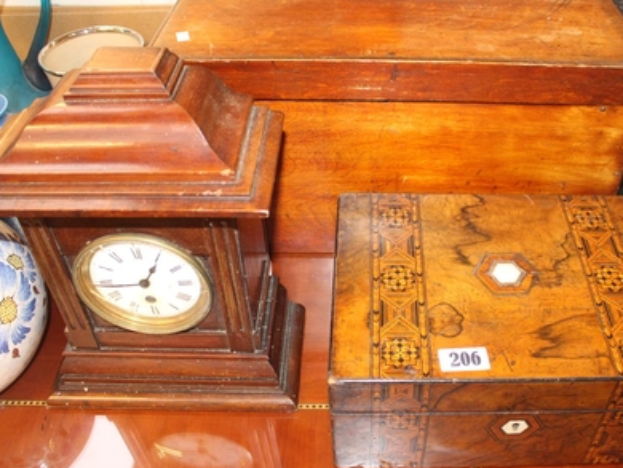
**Find the bigger object: the clock plinth base near [186, 376] or the white clock dial near [142, 283].**
The clock plinth base

**What's the distance to the wooden document box near [420, 87] from the camera position?**
85.7 cm

